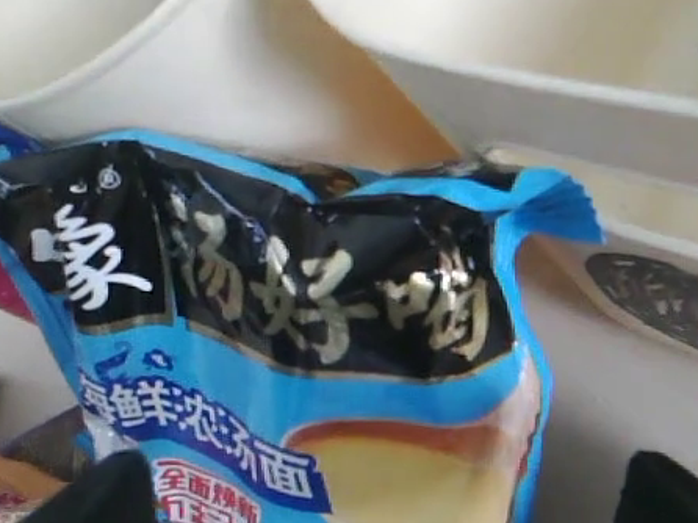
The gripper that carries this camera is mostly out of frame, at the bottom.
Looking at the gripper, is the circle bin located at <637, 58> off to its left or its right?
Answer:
Right.
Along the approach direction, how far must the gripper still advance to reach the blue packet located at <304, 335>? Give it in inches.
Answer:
It's 1.4 in.
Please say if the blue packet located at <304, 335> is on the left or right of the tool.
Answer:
The answer is left.
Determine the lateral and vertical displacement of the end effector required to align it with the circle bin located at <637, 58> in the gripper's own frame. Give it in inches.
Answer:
It's 3.4 in to the right and 2.2 in up in the gripper's frame.
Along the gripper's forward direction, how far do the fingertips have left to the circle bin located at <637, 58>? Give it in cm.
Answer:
Roughly 17.0 cm.
